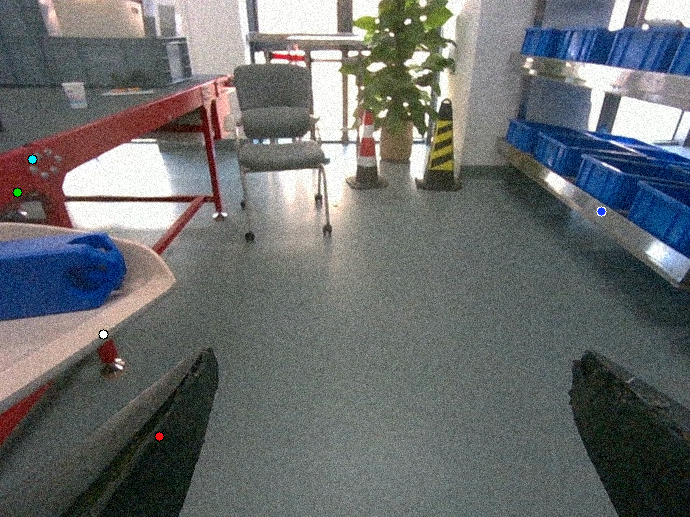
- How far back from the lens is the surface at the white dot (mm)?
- 267 millimeters
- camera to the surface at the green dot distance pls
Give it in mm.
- 1050 millimeters
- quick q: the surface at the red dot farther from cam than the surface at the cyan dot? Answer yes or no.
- No
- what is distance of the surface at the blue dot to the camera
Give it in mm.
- 2011 millimeters
